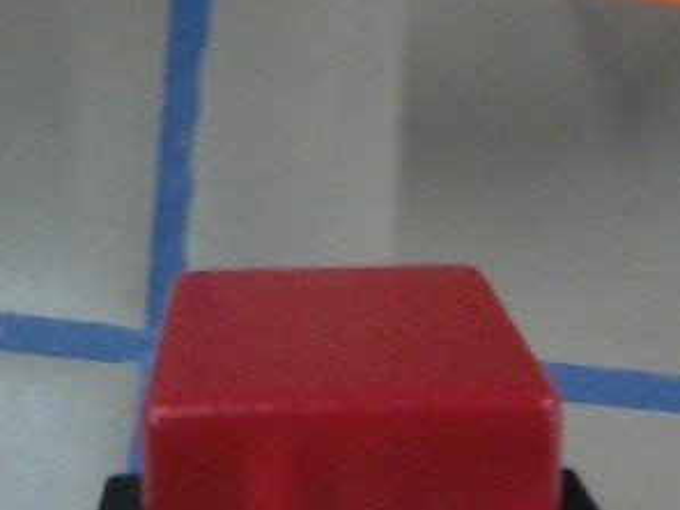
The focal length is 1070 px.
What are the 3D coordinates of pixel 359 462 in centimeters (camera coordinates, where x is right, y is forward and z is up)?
(0.2, 13.3, -2.5)

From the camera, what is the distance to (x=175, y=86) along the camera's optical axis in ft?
0.808

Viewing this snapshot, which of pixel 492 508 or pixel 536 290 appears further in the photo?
pixel 536 290

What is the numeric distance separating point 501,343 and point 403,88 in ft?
0.365

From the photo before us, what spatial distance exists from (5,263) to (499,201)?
4.75 inches

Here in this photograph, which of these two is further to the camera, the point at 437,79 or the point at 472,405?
the point at 437,79

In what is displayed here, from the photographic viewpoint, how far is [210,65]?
0.245 metres

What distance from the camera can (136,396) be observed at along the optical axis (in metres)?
0.269

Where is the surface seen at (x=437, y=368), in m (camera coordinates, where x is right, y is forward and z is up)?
(0.012, 0.139, -0.014)

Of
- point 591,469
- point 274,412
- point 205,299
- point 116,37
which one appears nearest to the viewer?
point 274,412

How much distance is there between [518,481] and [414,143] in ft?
0.419

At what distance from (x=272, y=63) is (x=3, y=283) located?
0.086m

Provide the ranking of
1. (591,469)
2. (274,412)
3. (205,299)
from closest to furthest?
(274,412)
(205,299)
(591,469)

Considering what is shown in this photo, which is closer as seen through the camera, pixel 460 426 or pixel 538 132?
pixel 460 426

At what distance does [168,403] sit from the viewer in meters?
0.131

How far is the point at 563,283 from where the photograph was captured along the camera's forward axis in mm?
261

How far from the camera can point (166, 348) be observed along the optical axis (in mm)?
146

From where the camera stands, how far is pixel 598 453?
0.273 metres

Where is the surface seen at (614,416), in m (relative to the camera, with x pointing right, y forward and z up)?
(0.066, 0.271, -0.039)

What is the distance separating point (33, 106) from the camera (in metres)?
0.248

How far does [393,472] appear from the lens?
0.439 ft

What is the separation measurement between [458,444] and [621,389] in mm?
146

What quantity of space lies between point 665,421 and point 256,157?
118 mm
